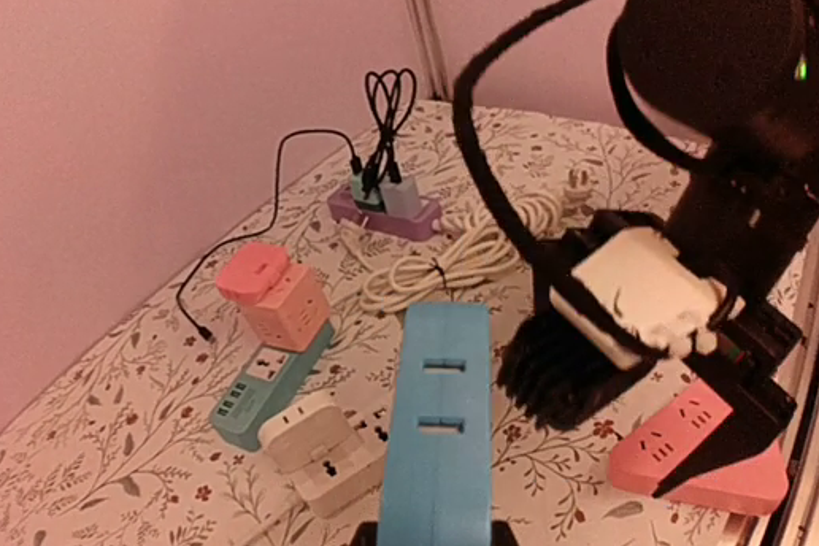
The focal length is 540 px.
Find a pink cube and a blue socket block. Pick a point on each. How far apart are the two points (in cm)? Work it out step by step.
Pink cube: at (278, 292), depth ≈ 47.2 cm
Blue socket block: at (273, 375), depth ≈ 48.2 cm
Offset in the image plane ≈ 7.8 cm
Depth offset = 48.2 - 47.2 = 1.0 cm
Total distance = √(offset in the image plane² + depth offset²) = √(7.8² + 1.0²) = 7.9 cm
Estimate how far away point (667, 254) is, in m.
0.191
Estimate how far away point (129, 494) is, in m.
0.436
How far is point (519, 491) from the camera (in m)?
0.380
